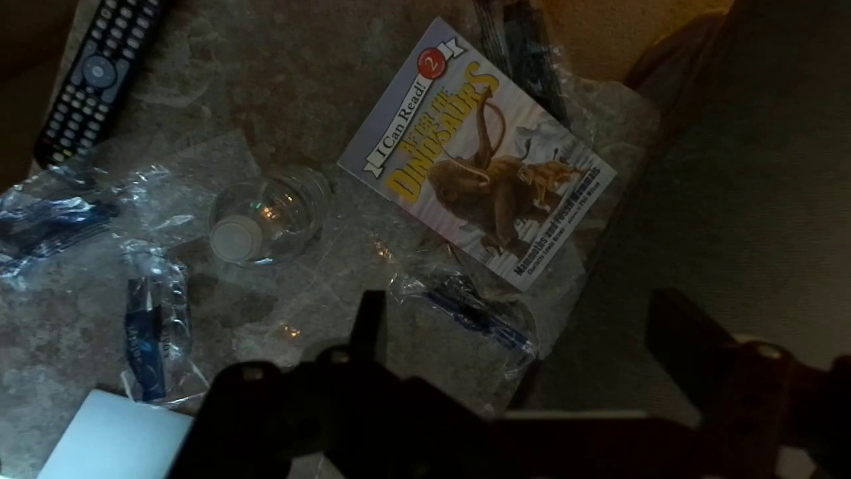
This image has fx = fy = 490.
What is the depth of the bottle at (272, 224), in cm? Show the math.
True size: about 6.1 cm
Opposite edges: (258, 177), (283, 258)
Size in the image = sqrt((283 - 258)^2 + (258 - 177)^2) = 85 px
Distance from the camera = focal length * true size / size in the image = 490 * 6.1 / 85 = 35.2 cm
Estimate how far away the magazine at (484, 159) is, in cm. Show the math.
True size: about 22.6 cm
Opposite edges: (387, 90), (576, 224)
Size in the image = sqrt((576 - 387)^2 + (224 - 90)^2) = 232 px
Distance from the camera = focal length * true size / size in the image = 490 * 22.6 / 232 = 47.7 cm
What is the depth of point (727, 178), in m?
0.389
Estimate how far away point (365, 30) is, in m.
0.447
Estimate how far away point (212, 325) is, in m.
0.501
